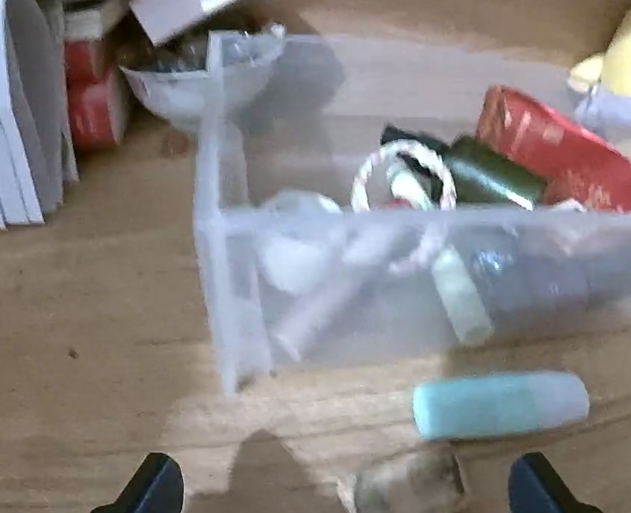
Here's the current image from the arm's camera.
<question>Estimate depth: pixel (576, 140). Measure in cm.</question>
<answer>23.2 cm</answer>
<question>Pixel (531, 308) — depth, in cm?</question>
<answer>16.6 cm</answer>
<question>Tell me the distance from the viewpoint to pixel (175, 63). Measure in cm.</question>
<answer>24.8 cm</answer>
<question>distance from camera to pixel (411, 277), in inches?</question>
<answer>5.4 in</answer>
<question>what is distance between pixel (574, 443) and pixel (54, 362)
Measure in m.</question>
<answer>0.214 m</answer>
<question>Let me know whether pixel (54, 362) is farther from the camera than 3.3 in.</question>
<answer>Yep</answer>
